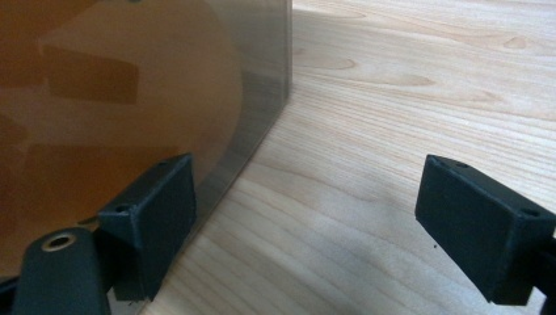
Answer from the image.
the spot at pixel (285,103) range from camera: 18.0 centimetres
the spot at pixel (307,185) observed depth: 14.6 centimetres
depth at the spot at pixel (314,281): 11.8 centimetres
the spot at pixel (418,256) depth value: 11.8 centimetres
the spot at pixel (258,70) distance from viewpoint: 14.0 centimetres
camera range to the spot at pixel (249,71): 13.3 centimetres
